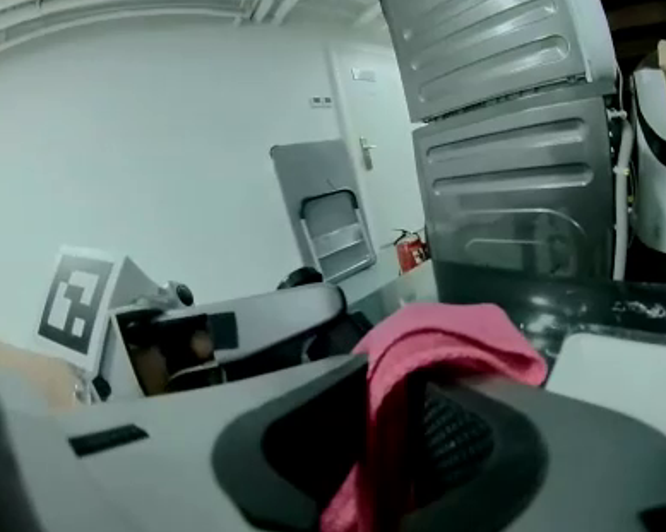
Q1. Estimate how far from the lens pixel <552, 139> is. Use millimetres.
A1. Around 366 millimetres.

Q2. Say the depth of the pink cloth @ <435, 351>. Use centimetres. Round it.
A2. Roughly 9 centimetres.

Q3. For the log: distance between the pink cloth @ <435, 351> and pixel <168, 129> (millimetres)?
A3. It's about 2074 millimetres.

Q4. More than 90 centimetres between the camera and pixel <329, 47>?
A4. yes

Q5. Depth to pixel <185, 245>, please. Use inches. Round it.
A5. 67 inches, roughly.

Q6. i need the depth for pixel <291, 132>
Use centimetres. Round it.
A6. Looks like 195 centimetres.

